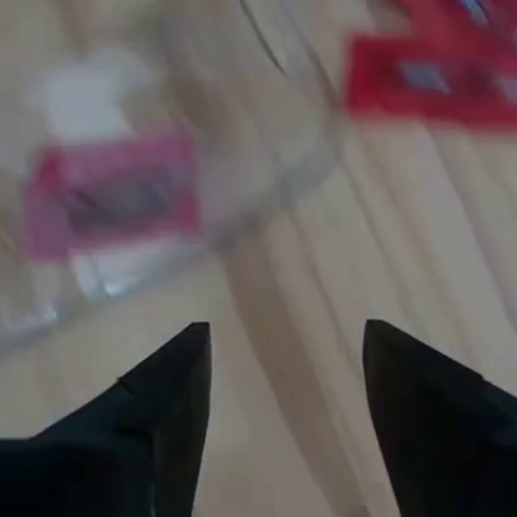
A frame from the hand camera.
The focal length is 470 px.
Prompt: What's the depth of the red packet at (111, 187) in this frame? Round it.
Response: 0.29 meters

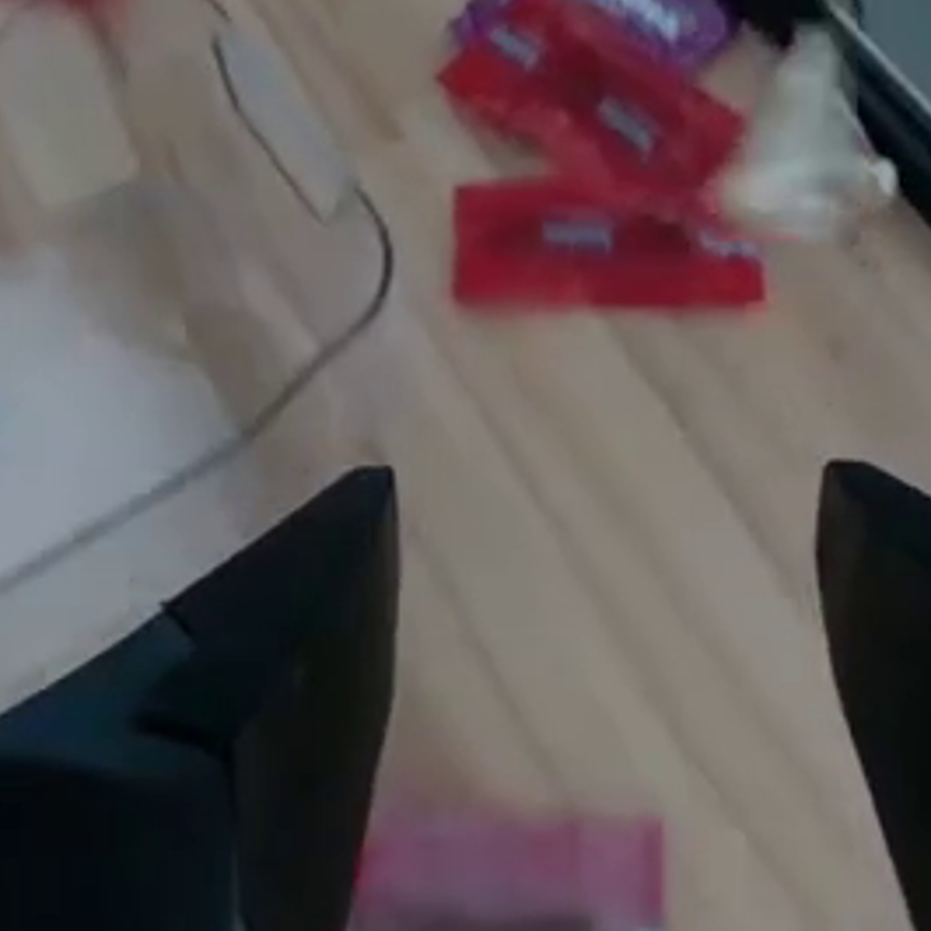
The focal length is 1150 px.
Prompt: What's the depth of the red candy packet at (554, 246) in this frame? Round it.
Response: 0.42 meters

